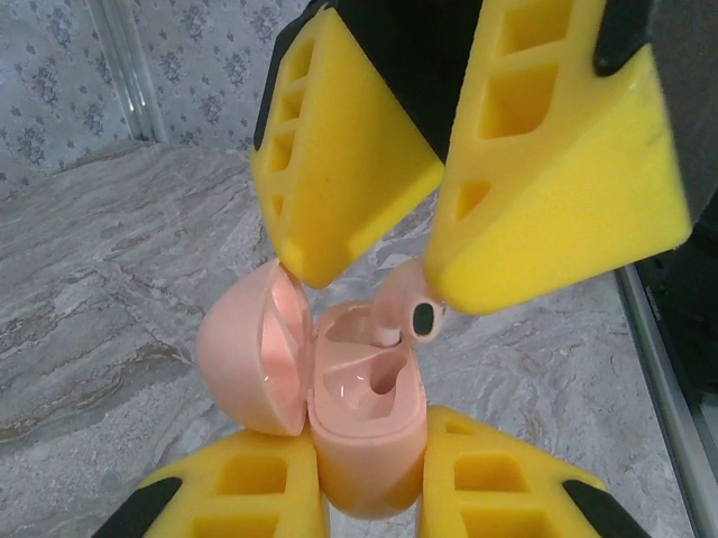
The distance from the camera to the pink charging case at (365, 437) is 0.067 meters.
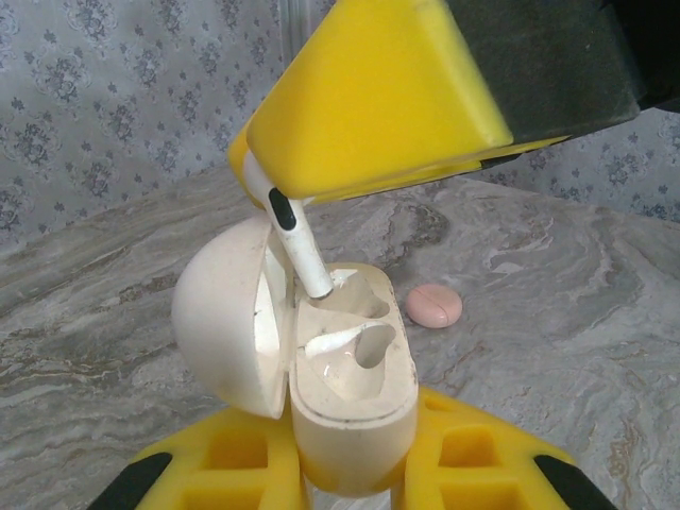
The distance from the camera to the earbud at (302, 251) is 0.077 meters.
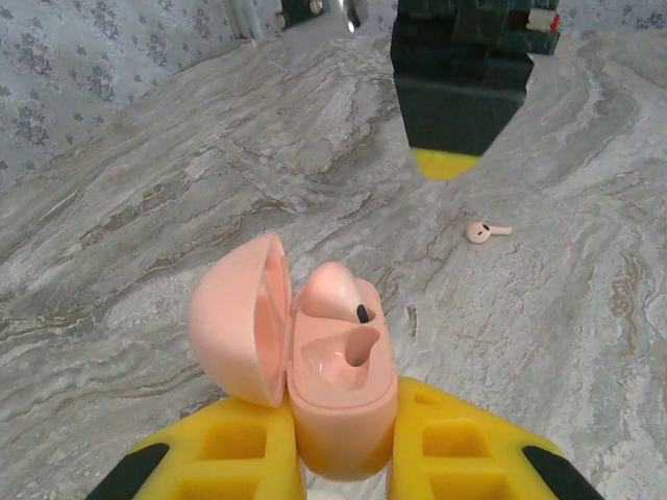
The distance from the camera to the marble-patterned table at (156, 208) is 0.391 meters.
